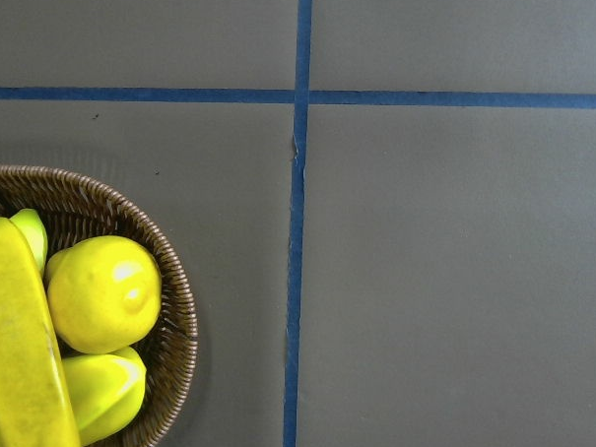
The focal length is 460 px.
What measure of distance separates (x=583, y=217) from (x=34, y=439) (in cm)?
38.3

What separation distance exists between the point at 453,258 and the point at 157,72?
0.265 meters

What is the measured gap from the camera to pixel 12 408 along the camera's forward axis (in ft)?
0.815

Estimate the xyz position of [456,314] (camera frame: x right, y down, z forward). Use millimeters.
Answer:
(119, 69, 344)

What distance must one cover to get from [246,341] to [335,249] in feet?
0.328

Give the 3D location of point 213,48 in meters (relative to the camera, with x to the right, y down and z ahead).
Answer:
(-0.064, -0.132, 0.342)

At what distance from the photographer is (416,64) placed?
33.3 centimetres

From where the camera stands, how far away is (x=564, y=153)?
0.330m

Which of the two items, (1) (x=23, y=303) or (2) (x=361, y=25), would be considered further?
(2) (x=361, y=25)

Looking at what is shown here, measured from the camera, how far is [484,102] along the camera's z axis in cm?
33.2

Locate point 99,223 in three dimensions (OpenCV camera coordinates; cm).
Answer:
(-15.0, 0.0, 34.5)

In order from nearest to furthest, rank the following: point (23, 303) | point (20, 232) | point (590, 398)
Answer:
point (23, 303) → point (20, 232) → point (590, 398)

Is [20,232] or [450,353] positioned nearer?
[20,232]

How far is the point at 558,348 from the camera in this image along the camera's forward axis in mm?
341

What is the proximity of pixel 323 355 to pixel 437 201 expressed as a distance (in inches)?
5.77

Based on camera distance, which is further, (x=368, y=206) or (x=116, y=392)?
(x=368, y=206)

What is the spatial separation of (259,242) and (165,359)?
11.2cm

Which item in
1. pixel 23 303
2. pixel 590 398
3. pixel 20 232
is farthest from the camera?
pixel 590 398

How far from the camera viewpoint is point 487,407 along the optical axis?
1.140 feet

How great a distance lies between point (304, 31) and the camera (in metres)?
0.337

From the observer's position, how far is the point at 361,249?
1.134ft

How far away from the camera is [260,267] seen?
35.2cm

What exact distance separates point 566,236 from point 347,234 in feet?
0.525
